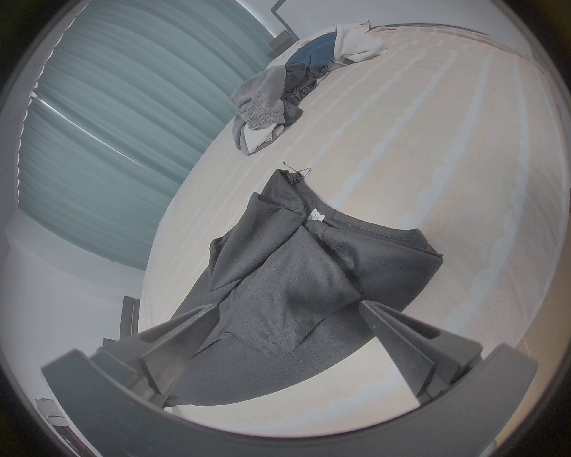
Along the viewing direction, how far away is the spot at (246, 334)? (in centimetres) Maybe 13.8 centimetres.
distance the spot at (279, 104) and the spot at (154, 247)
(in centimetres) It comes to 126.7 centimetres.
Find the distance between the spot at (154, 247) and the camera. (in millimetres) I'd say 954 millimetres.
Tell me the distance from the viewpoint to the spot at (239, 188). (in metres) Close to 0.322 metres.
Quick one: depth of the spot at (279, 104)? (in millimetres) Roughly 272 millimetres.
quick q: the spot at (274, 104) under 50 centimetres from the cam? yes
